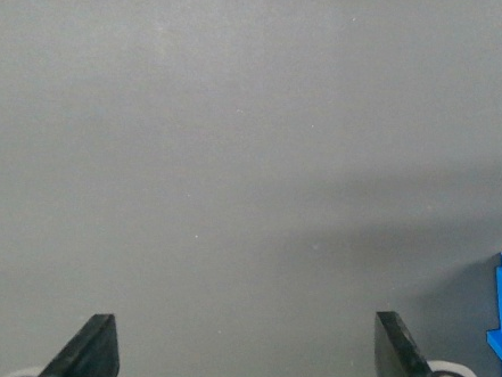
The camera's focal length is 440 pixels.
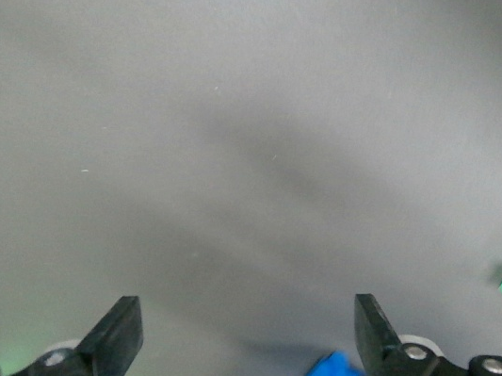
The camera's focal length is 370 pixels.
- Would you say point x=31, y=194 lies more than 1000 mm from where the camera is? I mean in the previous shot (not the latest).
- Nope
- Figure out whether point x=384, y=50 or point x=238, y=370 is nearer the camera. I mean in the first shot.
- Point x=384, y=50, by the look of it.
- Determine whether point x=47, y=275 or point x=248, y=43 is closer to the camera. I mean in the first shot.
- It's point x=248, y=43.
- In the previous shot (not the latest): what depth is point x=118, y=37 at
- Roughly 546 mm.
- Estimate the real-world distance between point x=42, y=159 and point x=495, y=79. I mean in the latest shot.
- About 492 mm.
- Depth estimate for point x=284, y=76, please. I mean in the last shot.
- Looks like 367 mm.
